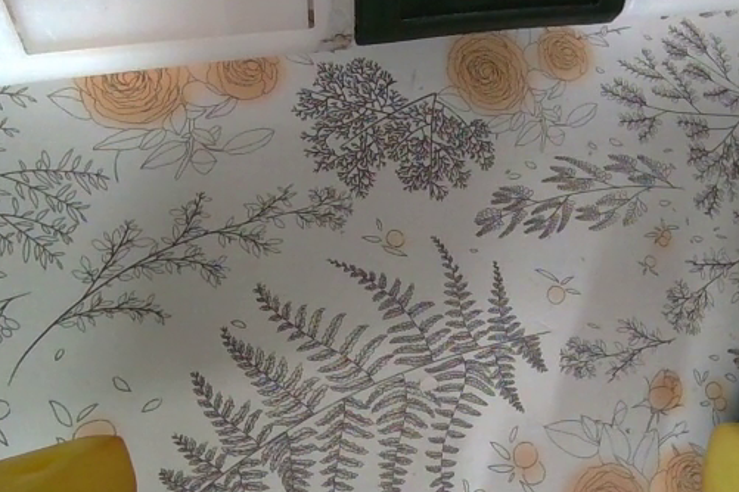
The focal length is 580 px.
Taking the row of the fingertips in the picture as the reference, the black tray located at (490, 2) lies above it.
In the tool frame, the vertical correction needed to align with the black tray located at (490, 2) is 61 millimetres up.
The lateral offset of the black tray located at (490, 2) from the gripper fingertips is 30 millimetres to the right.
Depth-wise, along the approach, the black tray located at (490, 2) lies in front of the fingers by 173 millimetres.
